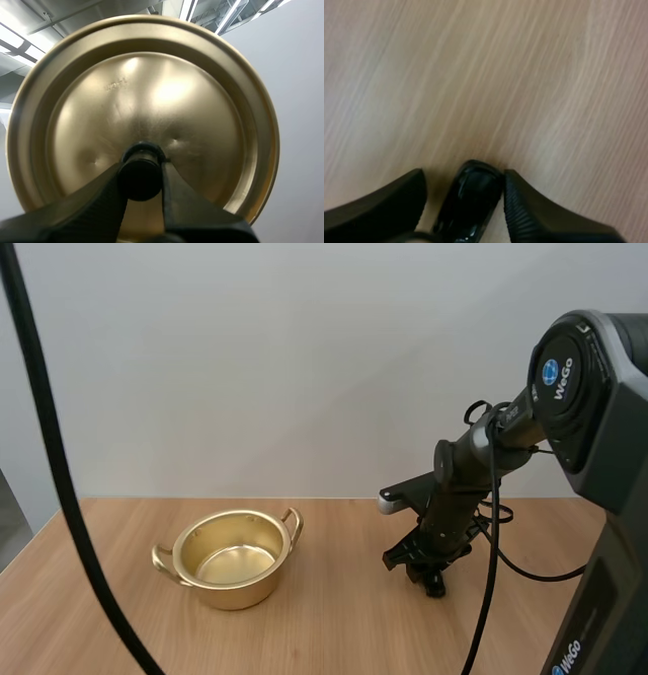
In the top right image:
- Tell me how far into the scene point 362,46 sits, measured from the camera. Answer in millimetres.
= 104
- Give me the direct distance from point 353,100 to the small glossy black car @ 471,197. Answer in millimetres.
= 84
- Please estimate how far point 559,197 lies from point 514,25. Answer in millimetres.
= 107
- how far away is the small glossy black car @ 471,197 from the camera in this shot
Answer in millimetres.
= 107
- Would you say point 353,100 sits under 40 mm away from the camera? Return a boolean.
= False
